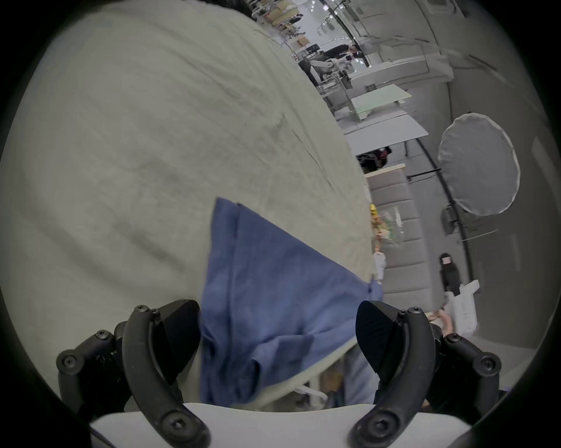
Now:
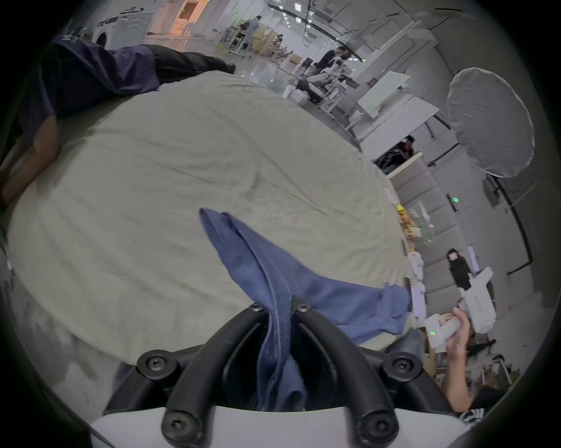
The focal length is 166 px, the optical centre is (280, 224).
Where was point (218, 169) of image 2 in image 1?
[242, 86]
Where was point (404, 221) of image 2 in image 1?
[375, 221]
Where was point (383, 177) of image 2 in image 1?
[362, 175]
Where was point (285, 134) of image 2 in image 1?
[302, 94]
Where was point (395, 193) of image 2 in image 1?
[369, 193]
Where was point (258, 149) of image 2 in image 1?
[282, 93]
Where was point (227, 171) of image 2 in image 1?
[252, 94]
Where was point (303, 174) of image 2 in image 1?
[317, 140]
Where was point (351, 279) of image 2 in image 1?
[346, 267]
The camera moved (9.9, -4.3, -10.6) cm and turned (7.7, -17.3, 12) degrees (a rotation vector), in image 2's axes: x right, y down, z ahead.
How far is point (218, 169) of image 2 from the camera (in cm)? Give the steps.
Same point in image 1: (242, 86)
Lens distortion: too large to triangulate
Depth by eye ≈ 32.1 cm
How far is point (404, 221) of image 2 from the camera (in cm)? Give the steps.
Same point in image 1: (375, 221)
Lens distortion: too large to triangulate
Depth by eye ≈ 81.5 cm
